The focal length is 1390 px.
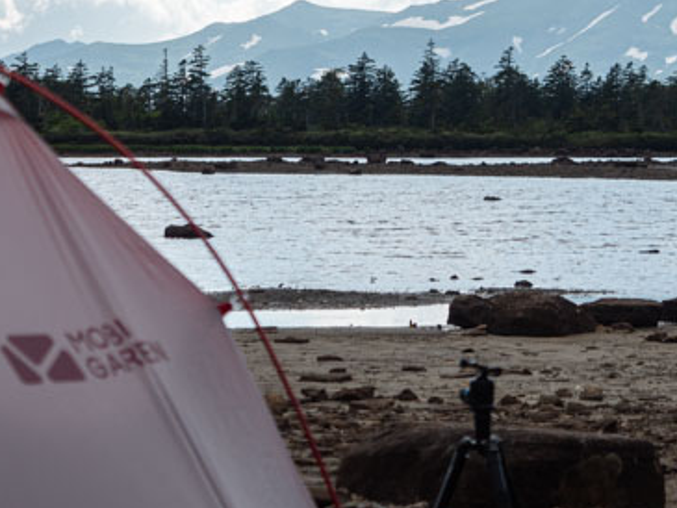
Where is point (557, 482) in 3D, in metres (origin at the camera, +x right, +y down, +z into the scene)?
(1.42, 1.48, 9.13)

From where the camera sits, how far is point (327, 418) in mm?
12613

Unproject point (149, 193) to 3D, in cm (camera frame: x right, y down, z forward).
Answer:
(-1015, -324, 7473)

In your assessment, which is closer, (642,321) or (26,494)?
(26,494)

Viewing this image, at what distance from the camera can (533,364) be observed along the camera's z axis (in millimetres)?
17544

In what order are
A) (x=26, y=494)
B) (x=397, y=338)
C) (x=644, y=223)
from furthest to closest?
(x=644, y=223) > (x=397, y=338) > (x=26, y=494)

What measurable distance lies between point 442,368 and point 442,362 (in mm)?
580

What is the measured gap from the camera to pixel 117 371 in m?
5.91

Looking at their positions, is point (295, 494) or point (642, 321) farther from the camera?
point (642, 321)

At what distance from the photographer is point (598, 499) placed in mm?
9094

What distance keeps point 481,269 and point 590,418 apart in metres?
21.2

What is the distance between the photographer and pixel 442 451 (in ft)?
30.6

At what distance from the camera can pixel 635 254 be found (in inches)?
1530

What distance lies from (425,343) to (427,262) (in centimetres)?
1596

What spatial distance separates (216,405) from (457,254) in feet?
106

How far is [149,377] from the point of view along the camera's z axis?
6007 millimetres

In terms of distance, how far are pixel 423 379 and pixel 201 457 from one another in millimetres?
9839

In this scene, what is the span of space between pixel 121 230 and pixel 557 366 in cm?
1186

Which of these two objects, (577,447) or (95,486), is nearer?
(95,486)

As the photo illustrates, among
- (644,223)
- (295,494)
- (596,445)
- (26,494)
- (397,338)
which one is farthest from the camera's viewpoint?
(644,223)

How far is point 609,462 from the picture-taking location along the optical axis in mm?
9103

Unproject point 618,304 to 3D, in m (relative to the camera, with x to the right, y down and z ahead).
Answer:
(4.72, 0.85, 23.59)

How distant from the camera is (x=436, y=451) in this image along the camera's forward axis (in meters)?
9.33
